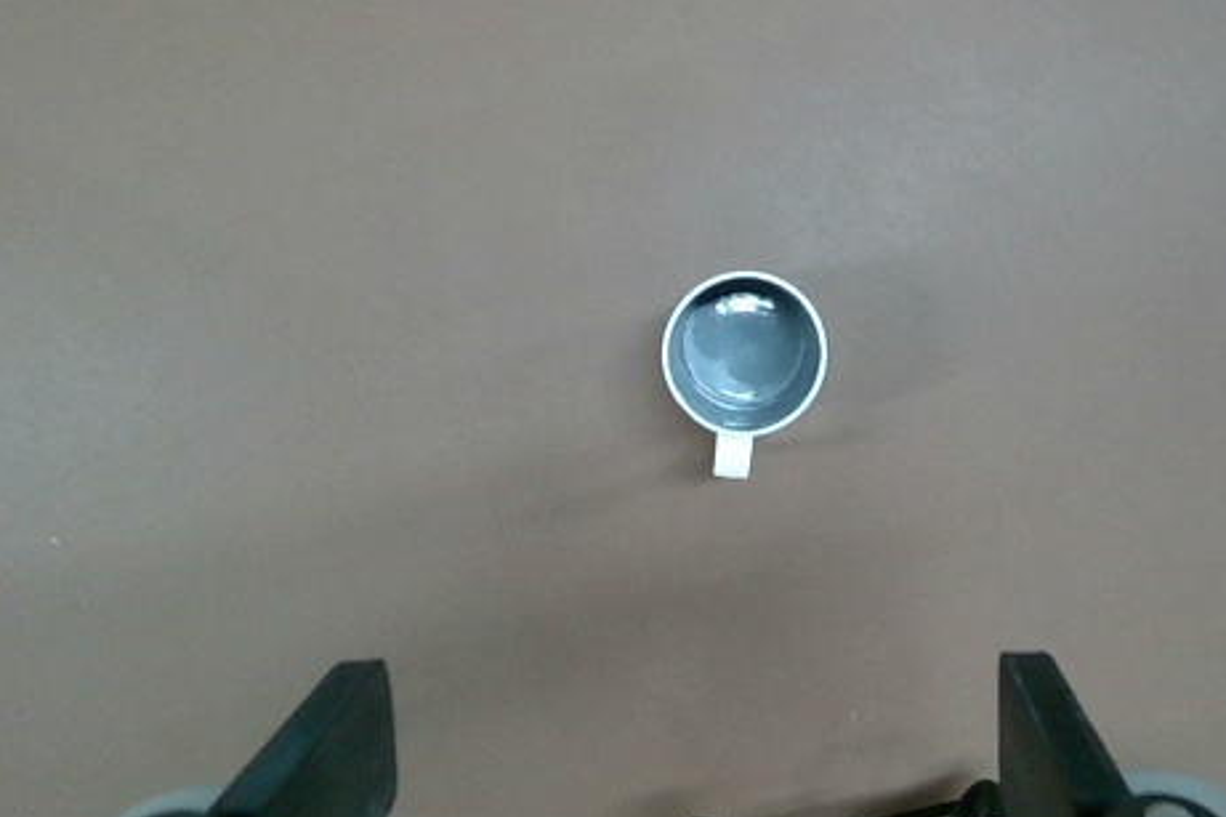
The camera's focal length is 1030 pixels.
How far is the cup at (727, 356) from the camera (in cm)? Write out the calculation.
Actual size: about 8.8 cm
Edge pixels: (675, 310), (797, 418)
Size in pixels = sqrt((797 - 675)^2 + (418 - 310)^2) = 163 px
Depth = focal length * actual size / size in pixels = 1030 * 8.8 / 163 = 55.6 cm
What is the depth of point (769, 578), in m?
0.614
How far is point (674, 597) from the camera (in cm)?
61.3
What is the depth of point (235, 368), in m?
0.610
